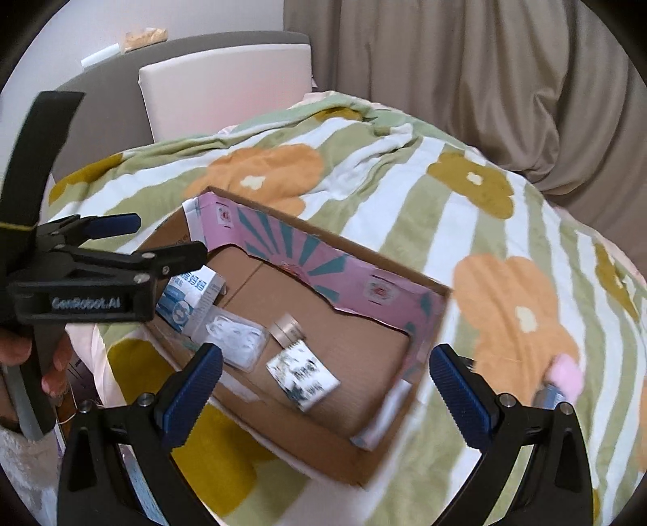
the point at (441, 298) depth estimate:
19.2 cm.
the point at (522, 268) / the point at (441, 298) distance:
28.9 cm.
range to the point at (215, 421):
20.8 cm.
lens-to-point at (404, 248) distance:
36.5 cm.
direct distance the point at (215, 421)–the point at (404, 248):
34.4 cm.
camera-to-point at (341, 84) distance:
85.6 cm.
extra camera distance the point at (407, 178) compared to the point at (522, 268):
12.7 cm.
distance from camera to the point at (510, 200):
47.2 cm.
